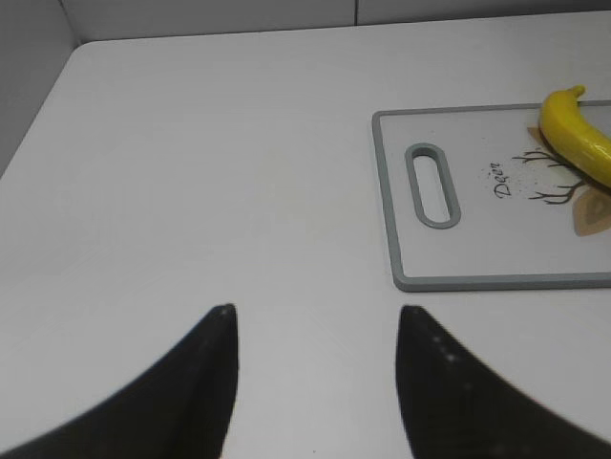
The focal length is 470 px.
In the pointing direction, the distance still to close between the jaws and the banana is 33.5 centimeters.
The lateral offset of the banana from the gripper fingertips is 24.4 centimeters right.
